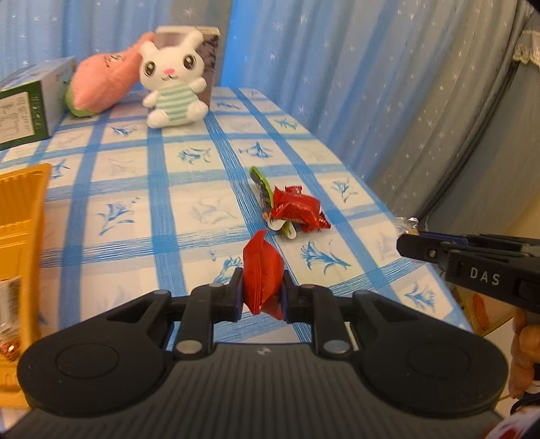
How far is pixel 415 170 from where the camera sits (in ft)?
3.412

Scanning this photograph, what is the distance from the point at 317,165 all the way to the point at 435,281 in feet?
0.947

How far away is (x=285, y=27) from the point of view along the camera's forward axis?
59.6cm

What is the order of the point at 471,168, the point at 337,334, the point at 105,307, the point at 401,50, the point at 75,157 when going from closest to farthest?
the point at 337,334 → the point at 105,307 → the point at 75,157 → the point at 401,50 → the point at 471,168

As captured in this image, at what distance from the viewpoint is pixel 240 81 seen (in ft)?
2.356

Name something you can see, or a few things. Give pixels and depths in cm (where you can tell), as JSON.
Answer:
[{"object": "red snack packet", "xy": [261, 266], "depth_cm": 12.8}, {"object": "brown box", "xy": [209, 47], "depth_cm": 42.7}, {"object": "blue checked tablecloth", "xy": [162, 209], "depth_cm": 30.3}, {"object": "orange tray", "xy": [20, 219]}, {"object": "white rabbit plush", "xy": [172, 84], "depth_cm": 39.2}, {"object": "pink plush", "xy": [104, 81], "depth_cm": 38.5}]

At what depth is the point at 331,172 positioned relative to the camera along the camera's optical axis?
1.467 feet

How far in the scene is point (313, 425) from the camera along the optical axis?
3.5 cm

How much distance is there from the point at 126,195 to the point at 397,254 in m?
0.394

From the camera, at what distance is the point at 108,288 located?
213mm

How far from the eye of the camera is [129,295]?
0.708ft

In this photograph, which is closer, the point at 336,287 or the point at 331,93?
the point at 336,287

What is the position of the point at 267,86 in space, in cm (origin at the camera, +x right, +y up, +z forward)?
(1.5, 40.4, 73.2)

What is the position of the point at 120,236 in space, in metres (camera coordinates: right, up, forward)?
(-0.166, -0.027, 0.260)

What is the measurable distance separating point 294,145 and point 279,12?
18.06 inches

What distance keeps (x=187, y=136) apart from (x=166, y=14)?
423mm

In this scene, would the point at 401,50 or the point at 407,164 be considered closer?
the point at 401,50

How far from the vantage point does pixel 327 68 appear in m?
0.684
